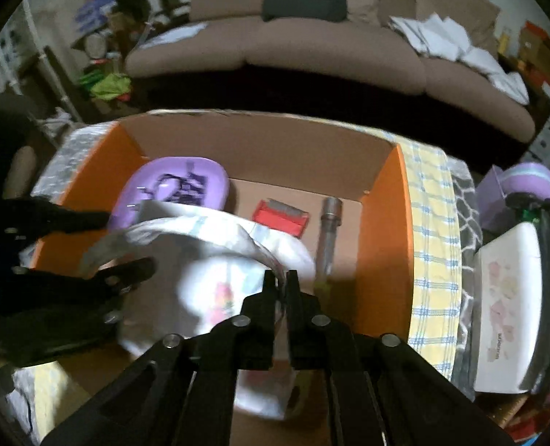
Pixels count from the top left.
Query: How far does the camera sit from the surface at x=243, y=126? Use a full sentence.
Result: In this image, the depth of the surface at x=243, y=126 is roughly 0.185 metres.
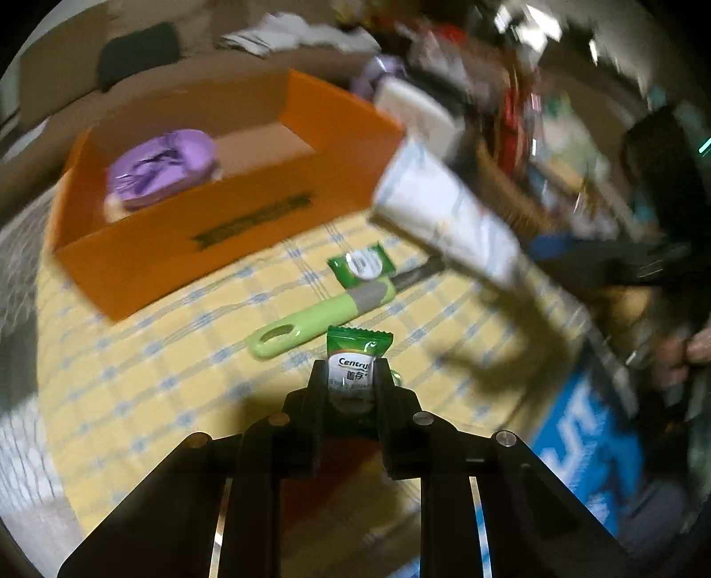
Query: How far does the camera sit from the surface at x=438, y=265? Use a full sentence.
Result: In this image, the depth of the surface at x=438, y=265 is roughly 0.271 metres.
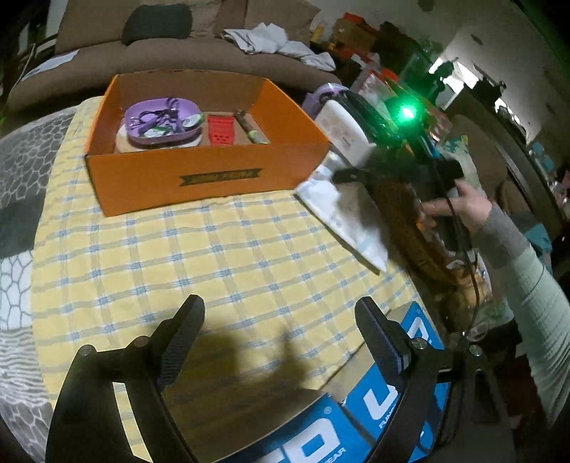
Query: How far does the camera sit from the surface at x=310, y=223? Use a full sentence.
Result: In this image, the depth of the surface at x=310, y=223 is roughly 0.319 metres.
